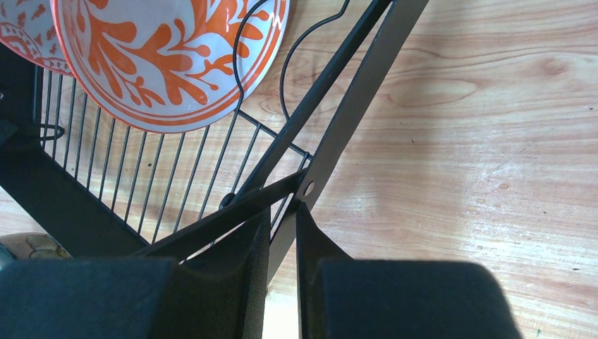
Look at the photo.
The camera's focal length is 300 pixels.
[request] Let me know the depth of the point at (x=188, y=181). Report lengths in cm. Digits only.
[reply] 25.6
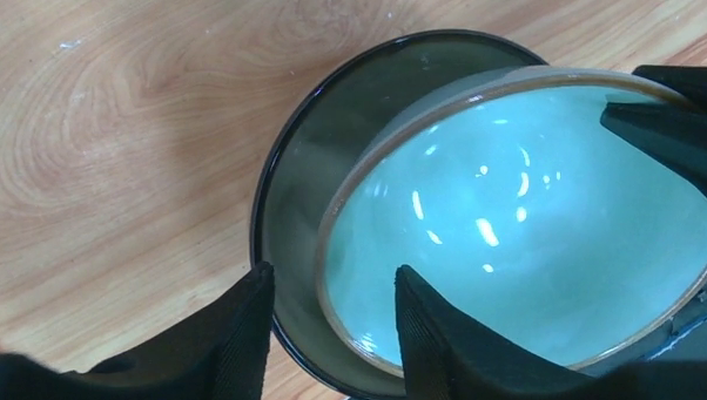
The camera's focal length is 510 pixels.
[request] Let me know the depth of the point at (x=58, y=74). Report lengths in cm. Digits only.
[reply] 17.8
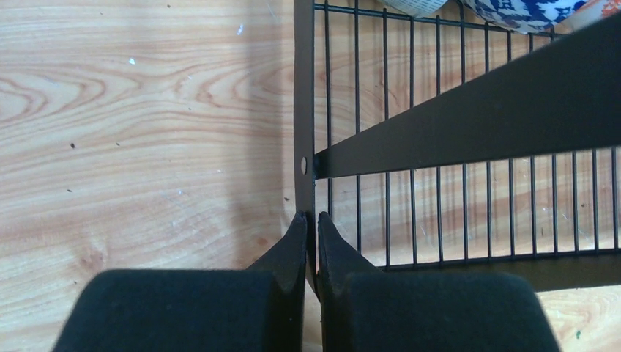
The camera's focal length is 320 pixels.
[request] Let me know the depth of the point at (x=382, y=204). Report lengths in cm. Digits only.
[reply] 21.0
